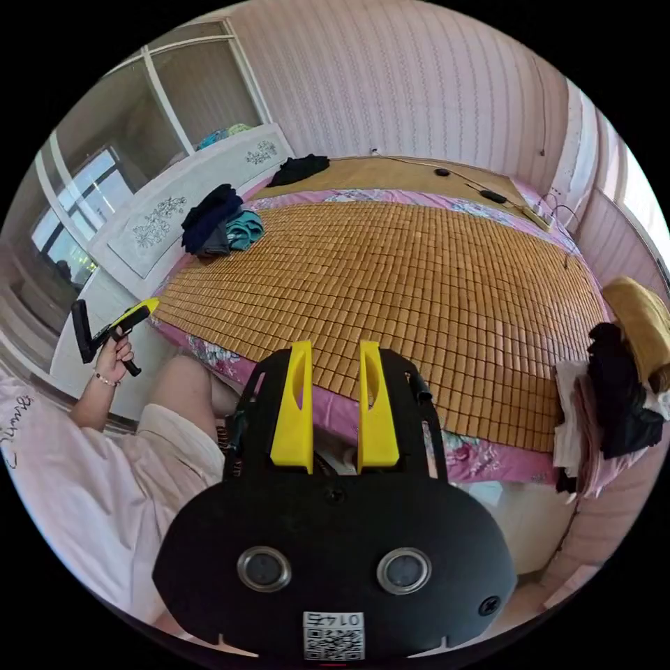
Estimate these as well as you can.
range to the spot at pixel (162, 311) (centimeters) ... 79.2
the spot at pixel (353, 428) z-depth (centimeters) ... 41.1
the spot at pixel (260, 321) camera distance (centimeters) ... 58.1
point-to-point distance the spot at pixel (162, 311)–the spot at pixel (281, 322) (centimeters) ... 80.9
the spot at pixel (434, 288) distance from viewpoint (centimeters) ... 51.1
